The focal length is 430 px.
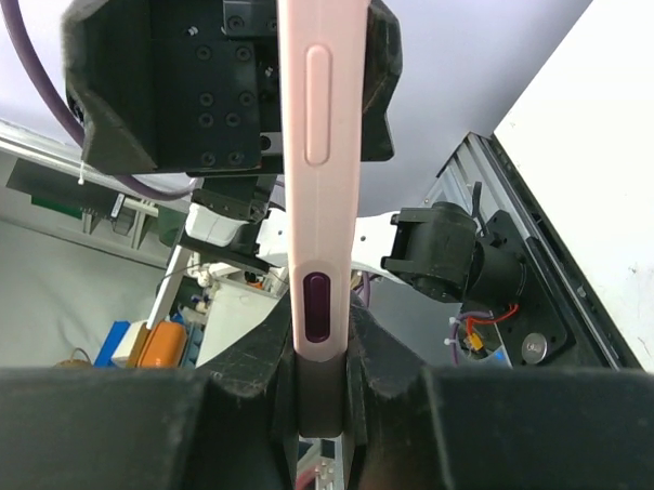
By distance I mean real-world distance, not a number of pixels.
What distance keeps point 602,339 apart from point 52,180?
0.909m

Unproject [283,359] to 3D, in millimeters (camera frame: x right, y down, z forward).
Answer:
(-9, 23, 85)

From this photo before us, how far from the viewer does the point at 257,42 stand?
165 millimetres

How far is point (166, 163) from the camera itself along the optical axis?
15.5 cm

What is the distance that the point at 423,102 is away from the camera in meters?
0.629

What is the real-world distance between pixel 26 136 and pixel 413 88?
584 millimetres

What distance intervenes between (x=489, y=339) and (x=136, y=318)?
279.8 cm

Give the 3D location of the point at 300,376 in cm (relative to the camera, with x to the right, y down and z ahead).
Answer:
(-0.6, 3.0, 9.8)

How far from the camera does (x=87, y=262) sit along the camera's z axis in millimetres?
2964

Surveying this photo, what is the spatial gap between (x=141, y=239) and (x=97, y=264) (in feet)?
1.129

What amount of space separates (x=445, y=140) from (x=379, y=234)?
313 mm

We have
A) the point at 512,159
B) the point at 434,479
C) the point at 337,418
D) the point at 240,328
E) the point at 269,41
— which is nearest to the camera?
the point at 434,479

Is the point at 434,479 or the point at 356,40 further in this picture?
the point at 356,40

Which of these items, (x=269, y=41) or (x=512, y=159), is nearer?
(x=269, y=41)

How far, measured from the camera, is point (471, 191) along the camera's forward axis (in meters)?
0.605

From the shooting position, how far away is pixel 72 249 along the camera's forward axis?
2.984m

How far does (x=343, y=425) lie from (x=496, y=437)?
8.3cm

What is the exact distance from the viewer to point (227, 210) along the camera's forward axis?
0.319 metres

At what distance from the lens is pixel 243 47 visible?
16.2 cm

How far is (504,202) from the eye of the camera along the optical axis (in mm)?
529

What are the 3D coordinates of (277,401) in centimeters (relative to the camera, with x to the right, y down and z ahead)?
(-0.8, 2.4, 6.5)

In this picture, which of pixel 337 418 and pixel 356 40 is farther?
pixel 337 418

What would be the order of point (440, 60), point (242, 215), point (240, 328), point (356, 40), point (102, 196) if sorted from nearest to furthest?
1. point (356, 40)
2. point (242, 215)
3. point (440, 60)
4. point (102, 196)
5. point (240, 328)
